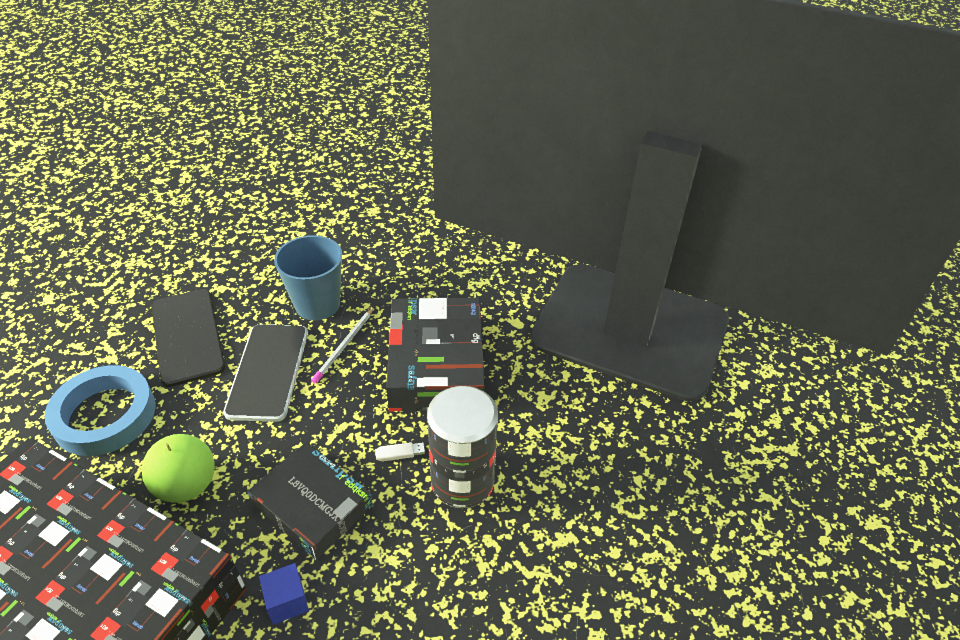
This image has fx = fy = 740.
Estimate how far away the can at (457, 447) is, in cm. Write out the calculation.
True size ≈ 6.2 cm
Endpoints: (429, 447), (495, 447)
Size in pixels = 495 - 429 = 66 px
Depth = focal length · true size / size in pixels = 740 · 6.2 / 66 = 69.5 cm
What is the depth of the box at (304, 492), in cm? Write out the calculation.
True size ≈ 10.0 cm
Endpoints: (275, 467), (347, 529)
Size in pixels = √((347 - 275)² + (529 - 467)²) = 95 px
Depth = focal length · true size / size in pixels = 740 · 10.0 / 95 = 77.9 cm
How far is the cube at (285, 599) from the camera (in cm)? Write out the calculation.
True size ≈ 4.3 cm
Endpoints: (275, 570), (291, 617)
Size in pixels = √((291 - 275)² + (617 - 570)²) = 50 px
Depth = focal length · true size / size in pixels = 740 · 4.3 / 50 = 63.6 cm
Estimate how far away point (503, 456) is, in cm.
79.8
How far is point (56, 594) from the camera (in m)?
0.612
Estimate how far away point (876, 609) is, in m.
0.688
